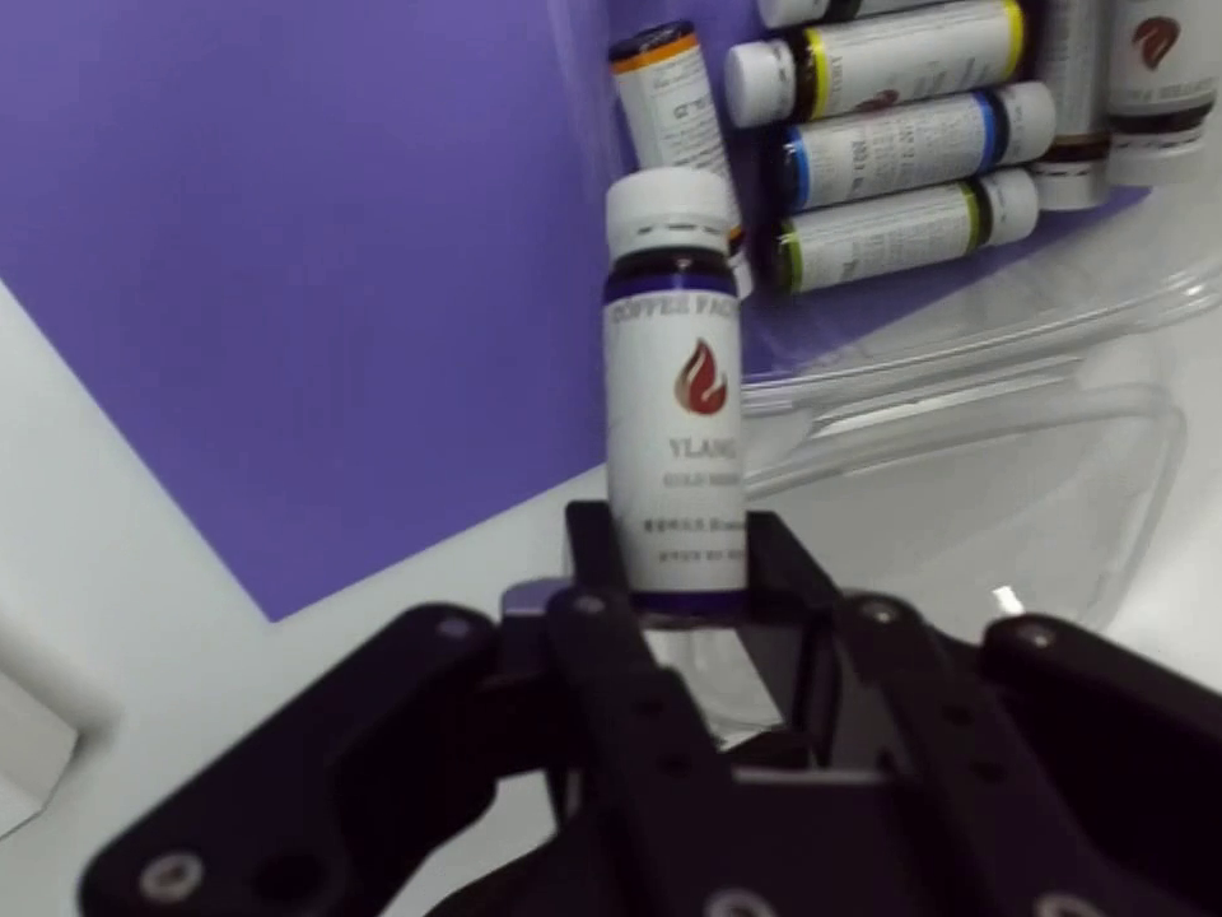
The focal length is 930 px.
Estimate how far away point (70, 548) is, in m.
0.316
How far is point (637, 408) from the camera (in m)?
0.167
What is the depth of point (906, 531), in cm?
35.0
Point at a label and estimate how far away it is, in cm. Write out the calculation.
Location: (674, 354)
Opposite edges: (671, 278), (679, 592)
Size in pixels = √((679 - 671)² + (592 - 278)²) = 314 px
Physical size ≈ 5.6 cm
Depth = focal length · physical size / size in pixels = 930 · 5.6 / 314 = 16.6 cm
